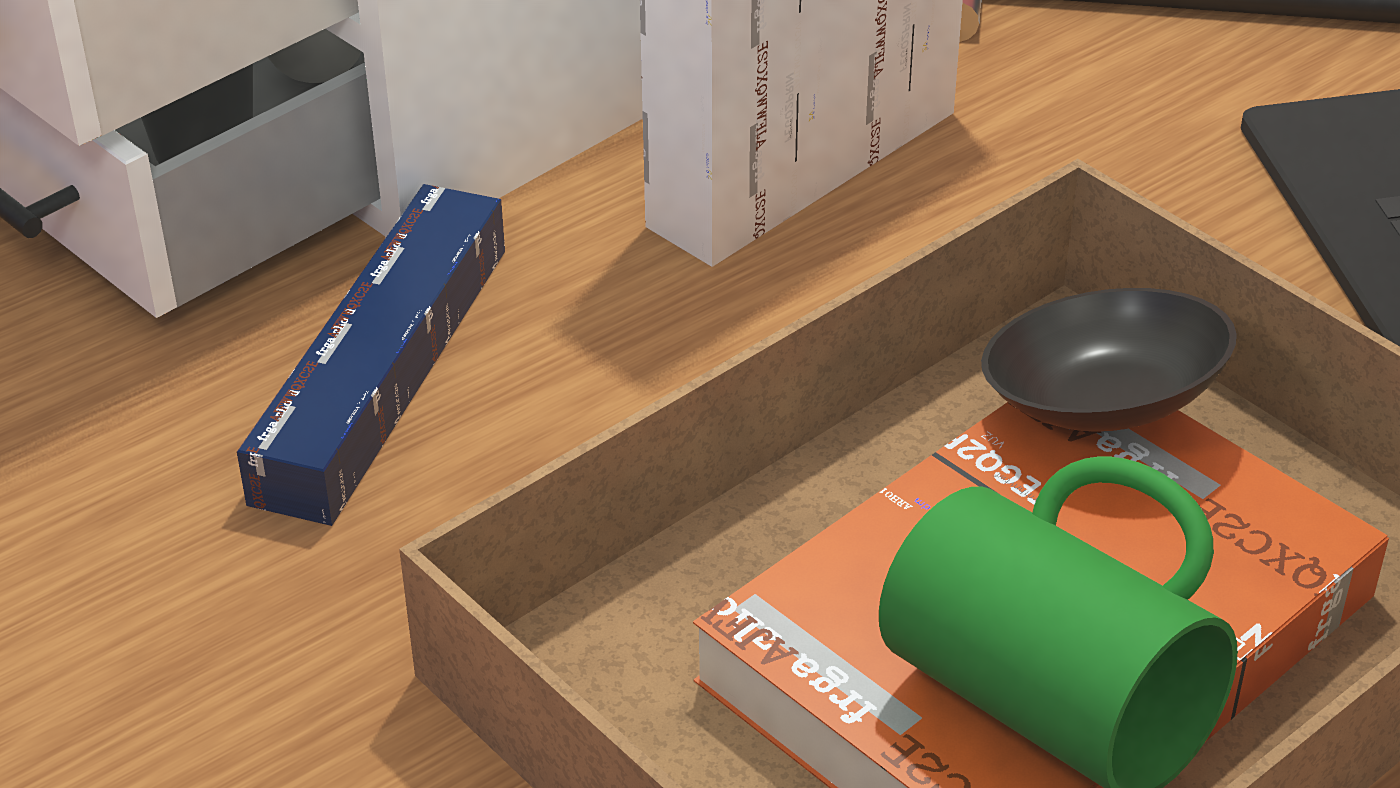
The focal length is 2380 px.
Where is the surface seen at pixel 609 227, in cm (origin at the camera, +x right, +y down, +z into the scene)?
(-4.7, -8.6, 122.9)

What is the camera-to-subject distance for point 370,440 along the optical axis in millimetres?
1087

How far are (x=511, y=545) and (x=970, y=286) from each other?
10.79 inches

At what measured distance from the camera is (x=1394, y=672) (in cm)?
90.0

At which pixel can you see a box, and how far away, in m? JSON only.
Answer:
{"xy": [371, 356], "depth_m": 1.099}

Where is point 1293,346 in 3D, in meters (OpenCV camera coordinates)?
(0.269, -0.022, 1.081)

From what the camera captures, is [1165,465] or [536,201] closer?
[1165,465]

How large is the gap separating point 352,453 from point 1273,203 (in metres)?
0.50

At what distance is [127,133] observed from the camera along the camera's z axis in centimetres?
126.1

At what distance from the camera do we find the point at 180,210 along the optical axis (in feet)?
3.70

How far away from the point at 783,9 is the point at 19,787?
0.50 metres

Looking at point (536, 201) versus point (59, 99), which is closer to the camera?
point (59, 99)

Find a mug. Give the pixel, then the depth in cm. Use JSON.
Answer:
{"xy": [1065, 627], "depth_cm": 85.7}

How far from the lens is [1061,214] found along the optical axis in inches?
45.29

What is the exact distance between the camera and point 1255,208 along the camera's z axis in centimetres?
123.8

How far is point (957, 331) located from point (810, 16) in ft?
0.56

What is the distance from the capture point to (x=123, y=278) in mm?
1154

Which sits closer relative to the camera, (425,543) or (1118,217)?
(425,543)

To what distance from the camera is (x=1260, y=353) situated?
3.607 feet
